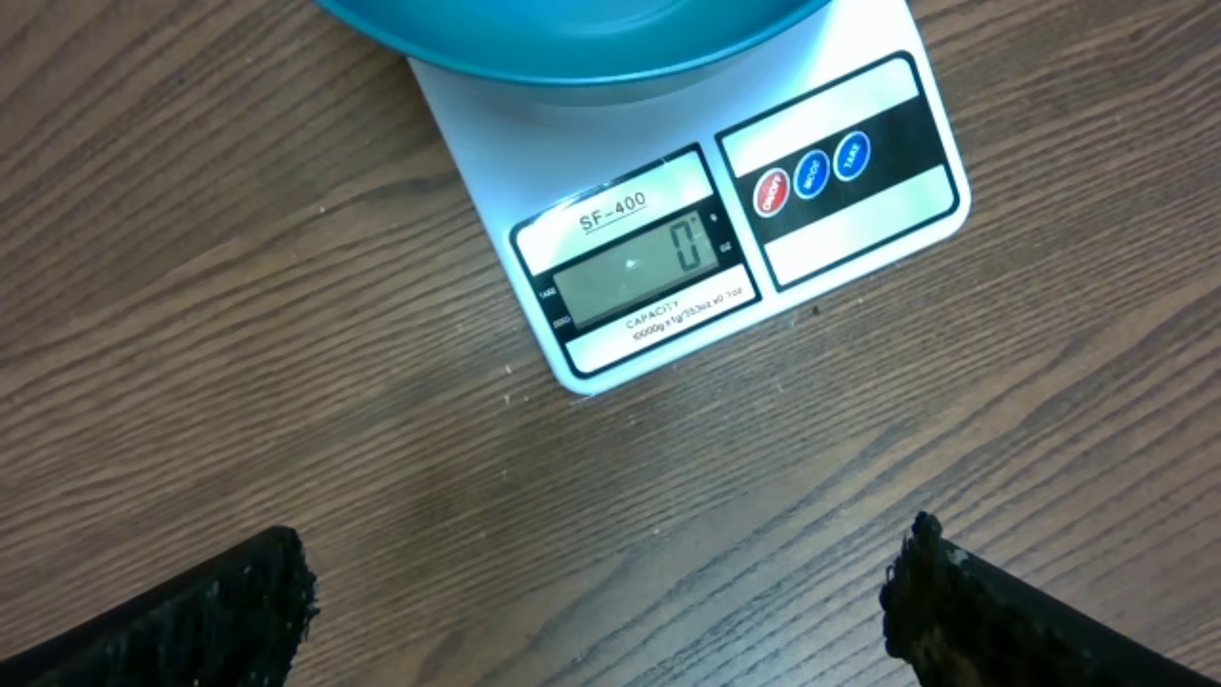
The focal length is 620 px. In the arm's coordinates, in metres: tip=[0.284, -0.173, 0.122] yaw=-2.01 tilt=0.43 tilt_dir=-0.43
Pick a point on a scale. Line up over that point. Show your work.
Scale: pixel (683, 208)
Spot straight below the gripper: (611, 428)
Error right in the picture ≈ 0.023 m
Error up in the picture ≈ 0.075 m
Picture right, in the arm's axes = (cos(yaw), sin(yaw)) = (cos(-2.01), sin(-2.01)) = (-0.425, -0.905)
Picture up, in the arm's axes = (-sin(yaw), cos(yaw)) = (0.905, -0.425)
Move = error right × picture right + error up × picture up = 0.023 × (-0.425, -0.905) + 0.075 × (0.905, -0.425) = (0.058, -0.053) m
Goal = tip + move = (0.284, -0.173) + (0.058, -0.053) = (0.342, -0.226) m
Length of the move = √(0.058² + (-0.053)²) = 0.079 m
Lined up before the move (within 0.02 m)? 0.079 ≥ 0.02, so no
